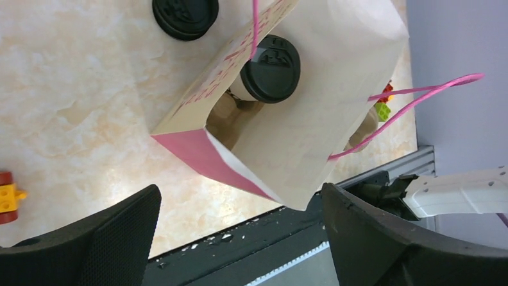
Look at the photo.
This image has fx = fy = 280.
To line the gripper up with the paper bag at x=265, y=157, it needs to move 0.030 m right.
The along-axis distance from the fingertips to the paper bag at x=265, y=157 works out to 0.140 m.
